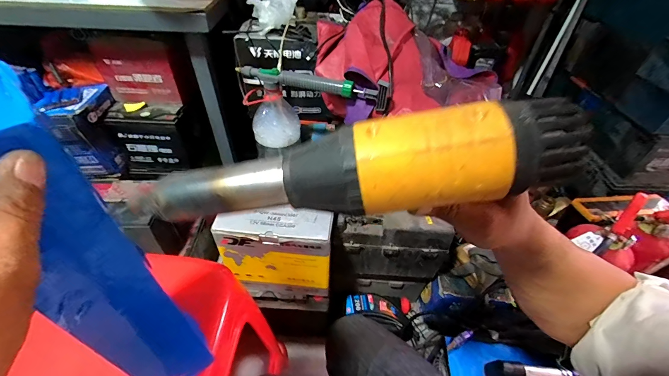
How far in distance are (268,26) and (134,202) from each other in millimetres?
559

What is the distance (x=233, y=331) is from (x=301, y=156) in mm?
460

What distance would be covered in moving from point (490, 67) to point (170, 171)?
3.753 ft

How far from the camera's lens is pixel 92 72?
2.588 feet

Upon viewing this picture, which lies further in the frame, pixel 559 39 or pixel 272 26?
pixel 559 39

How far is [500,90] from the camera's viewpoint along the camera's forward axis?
596 millimetres

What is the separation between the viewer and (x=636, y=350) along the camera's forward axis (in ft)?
0.926

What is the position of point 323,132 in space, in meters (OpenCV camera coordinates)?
(-0.028, -0.139, 0.777)

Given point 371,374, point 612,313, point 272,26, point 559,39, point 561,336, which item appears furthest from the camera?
point 559,39

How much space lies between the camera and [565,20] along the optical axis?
3.452 ft

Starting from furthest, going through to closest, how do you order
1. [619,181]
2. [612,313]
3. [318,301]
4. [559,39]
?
[559,39] → [619,181] → [318,301] → [612,313]

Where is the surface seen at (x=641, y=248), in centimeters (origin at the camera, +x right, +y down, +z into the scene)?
(71.8, 14.1, 72.5)

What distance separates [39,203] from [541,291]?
41.9cm

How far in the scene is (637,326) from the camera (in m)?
0.288

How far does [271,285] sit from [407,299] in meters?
0.427

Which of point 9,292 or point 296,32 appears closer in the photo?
point 9,292

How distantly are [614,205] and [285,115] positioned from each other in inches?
37.21

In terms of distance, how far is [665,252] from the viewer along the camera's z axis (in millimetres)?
710

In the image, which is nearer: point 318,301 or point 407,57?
point 407,57

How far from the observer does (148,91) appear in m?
0.796

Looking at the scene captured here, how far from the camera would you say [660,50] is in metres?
0.783

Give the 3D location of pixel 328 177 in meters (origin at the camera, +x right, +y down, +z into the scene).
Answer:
(-0.003, -0.006, 0.176)

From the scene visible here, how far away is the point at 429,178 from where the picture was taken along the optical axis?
0.166 m
